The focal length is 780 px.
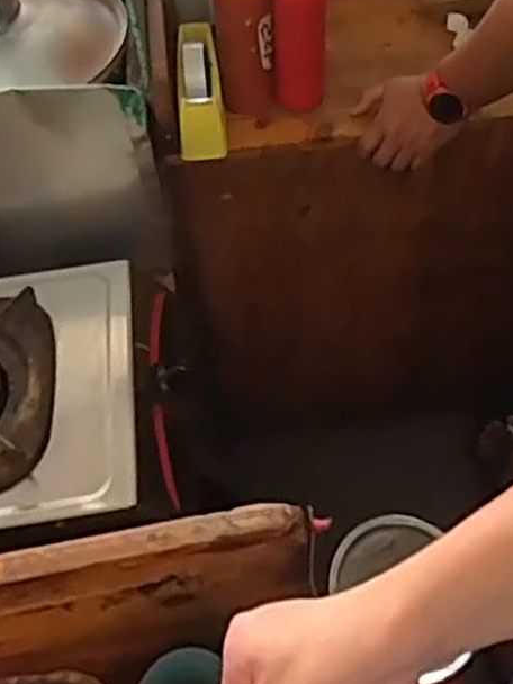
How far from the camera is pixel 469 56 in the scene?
0.819 metres

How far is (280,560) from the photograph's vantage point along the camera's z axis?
1.761ft

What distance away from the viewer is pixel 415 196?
1.040 m

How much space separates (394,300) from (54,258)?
20.71 inches

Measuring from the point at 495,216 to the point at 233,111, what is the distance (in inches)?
15.44

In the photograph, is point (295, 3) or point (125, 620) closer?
point (125, 620)

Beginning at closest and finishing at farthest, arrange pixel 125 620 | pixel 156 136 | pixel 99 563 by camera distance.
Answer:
pixel 99 563, pixel 125 620, pixel 156 136

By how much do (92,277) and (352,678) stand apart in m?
0.546

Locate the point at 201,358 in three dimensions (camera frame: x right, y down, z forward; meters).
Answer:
(-0.092, 0.019, 1.366)

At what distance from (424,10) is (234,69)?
0.354m

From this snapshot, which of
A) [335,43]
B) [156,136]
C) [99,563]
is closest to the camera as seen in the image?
[99,563]

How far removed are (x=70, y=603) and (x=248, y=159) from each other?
57.9 centimetres

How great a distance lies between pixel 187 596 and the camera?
563 millimetres

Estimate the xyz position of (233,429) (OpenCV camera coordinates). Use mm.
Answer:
(-39, 141, 1427)

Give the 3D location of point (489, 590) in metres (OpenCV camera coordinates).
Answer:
(0.112, 0.114, 0.406)

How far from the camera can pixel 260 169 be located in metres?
0.974

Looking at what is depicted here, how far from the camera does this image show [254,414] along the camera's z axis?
4.701 ft

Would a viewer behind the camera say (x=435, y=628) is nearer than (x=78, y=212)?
Yes

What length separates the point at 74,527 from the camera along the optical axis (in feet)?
2.341

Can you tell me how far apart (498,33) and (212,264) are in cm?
53.7

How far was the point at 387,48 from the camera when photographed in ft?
3.435

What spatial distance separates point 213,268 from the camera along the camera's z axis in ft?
3.787
